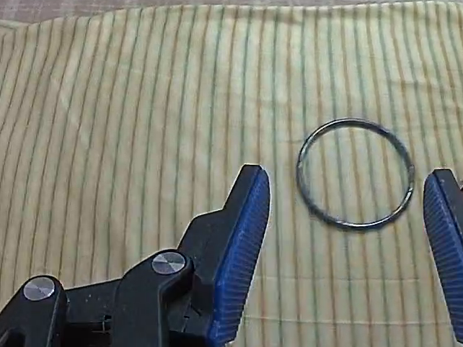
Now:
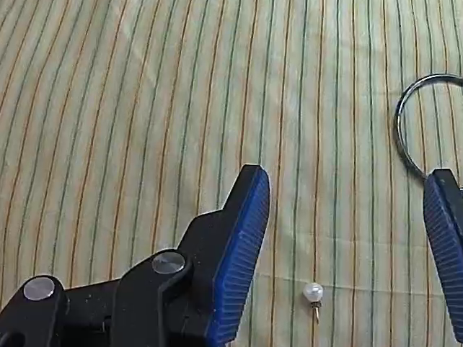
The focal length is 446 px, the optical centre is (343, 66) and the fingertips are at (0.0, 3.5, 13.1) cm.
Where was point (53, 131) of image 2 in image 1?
[8, 188]
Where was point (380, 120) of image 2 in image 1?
[284, 167]
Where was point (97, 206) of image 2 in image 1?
[45, 251]
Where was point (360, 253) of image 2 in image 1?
[269, 287]
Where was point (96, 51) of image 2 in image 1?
[41, 119]
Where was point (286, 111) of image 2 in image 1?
[198, 163]
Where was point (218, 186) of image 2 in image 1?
[141, 230]
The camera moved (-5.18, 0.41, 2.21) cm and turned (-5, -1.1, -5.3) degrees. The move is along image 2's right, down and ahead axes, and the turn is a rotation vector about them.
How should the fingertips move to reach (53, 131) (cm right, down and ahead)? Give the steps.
In image 1: (8, 188)
Lens distortion: too large to triangulate
Depth by eye ≈ 17.7 cm
Right of the camera ≈ -13.8 cm
Down from the camera ≈ 3.1 cm
Offset = (right, down, depth) − fingertips = (-13.8, 3.1, 17.7) − (0.0, 3.5, 13.1) = (-13.8, -0.4, 4.6) cm
Would the fingertips close on that exact spot? no
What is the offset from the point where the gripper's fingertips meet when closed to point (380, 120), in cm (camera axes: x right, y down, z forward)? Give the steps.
In image 1: (284, 167)
Lens distortion: small
With the camera's turn undone = (284, 167) rotated by (5, 1.1, 5.3) degrees = (286, 121)
Shift in x = 286 − 380 = -94 px
Pixels from centre = 286 − 343 = -57 px
Depth = (focal length × move right − pixels from centre × move ahead) / shift = (446 × (-5.18) − (-57) × 2.21) / (-94) = (-2310.28 − (-125.97)) / (-94) = -2184.31 / (-94) = 23.2 cm
Right of the camera = (x − centre x) × depth / focal length = (380 − 343) × 23.2 / 446 = 1.9 cm
Down from the camera = (y − centre y) × depth / focal length = (120 − 66) × 23.2 / 446 = 2.8 cm
Offset = (right, down, depth) − fingertips = (1.9, 2.8, 23.2) − (0.0, 3.5, 13.1) = (1.9, -0.7, 10.1) cm
Would the fingertips close on that exact spot? no
